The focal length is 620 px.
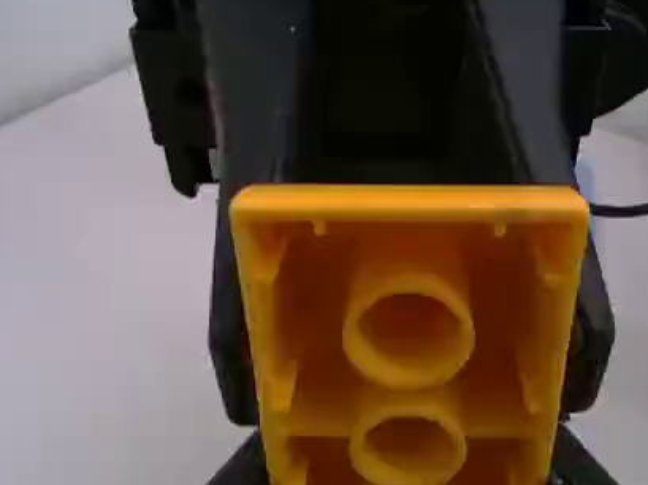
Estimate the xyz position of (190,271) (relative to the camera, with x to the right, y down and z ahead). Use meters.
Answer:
(-0.094, 0.021, 0.463)

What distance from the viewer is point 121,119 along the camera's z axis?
0.63 metres

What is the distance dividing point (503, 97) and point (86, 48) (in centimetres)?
67.1

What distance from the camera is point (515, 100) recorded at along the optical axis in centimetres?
8.1

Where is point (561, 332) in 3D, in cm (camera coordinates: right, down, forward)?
(2.4, 0.9, 6.1)

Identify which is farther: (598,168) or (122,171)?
(598,168)

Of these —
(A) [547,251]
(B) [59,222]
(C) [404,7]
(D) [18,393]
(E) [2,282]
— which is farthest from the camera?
(B) [59,222]

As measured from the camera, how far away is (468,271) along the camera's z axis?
0.06m

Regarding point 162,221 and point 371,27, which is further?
point 162,221

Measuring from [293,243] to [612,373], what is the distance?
45.7 cm

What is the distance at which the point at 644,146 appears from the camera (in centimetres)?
85.3

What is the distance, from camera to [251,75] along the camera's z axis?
8.6cm

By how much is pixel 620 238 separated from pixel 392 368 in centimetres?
63.4

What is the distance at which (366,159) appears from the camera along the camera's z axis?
0.14 metres

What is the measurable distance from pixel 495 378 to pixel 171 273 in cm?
40.9

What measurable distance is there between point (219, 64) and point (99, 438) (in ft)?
1.00

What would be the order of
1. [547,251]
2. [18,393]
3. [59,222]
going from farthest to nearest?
[59,222]
[18,393]
[547,251]

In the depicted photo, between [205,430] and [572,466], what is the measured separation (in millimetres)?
315

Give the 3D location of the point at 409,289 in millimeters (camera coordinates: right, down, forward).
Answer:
(9, 5, 61)

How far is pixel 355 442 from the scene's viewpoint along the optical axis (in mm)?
69

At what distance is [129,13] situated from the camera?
71.6cm

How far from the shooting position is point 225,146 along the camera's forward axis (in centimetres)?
7.9

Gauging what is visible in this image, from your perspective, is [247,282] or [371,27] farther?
[371,27]
